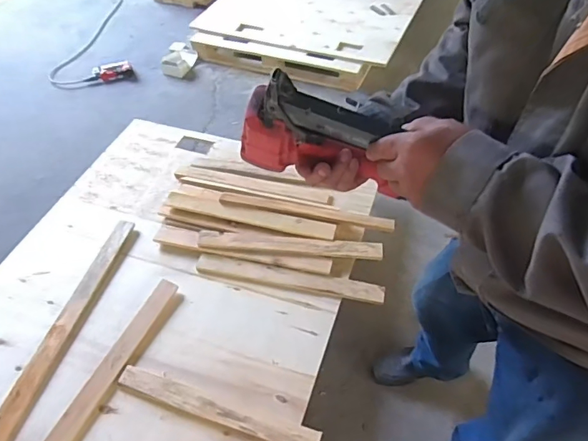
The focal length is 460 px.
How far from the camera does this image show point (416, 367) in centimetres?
131.0

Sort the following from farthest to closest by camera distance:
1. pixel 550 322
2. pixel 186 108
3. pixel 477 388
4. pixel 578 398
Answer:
pixel 186 108 → pixel 477 388 → pixel 578 398 → pixel 550 322

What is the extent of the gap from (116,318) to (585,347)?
1168 millimetres

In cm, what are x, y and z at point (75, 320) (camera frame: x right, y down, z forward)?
(-62.7, 28.7, 130.1)

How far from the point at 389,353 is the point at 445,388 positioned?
0.192 m

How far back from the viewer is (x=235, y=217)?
1532mm

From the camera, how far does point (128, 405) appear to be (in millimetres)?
1155

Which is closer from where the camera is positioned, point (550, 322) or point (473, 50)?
point (473, 50)

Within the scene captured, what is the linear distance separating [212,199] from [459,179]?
122.3 cm

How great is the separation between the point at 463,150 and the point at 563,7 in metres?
0.151

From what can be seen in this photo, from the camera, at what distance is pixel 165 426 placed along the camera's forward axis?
112.2 centimetres

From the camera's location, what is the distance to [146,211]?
1587 mm

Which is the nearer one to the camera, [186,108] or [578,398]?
[578,398]

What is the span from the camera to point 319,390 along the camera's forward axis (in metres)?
1.314

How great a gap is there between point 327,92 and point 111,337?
1.500 meters

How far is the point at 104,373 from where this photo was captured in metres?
1.199

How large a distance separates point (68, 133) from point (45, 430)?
1.485 metres

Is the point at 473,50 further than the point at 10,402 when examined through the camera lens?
No

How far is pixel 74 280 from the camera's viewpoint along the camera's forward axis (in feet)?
4.652

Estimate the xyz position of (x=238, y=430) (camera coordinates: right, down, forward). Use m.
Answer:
(-0.137, 0.519, 1.109)

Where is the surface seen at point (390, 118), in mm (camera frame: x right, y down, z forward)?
(134, -141, 653)

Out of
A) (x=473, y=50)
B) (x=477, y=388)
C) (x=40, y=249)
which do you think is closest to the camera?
(x=473, y=50)

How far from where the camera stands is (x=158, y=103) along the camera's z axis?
2273 millimetres
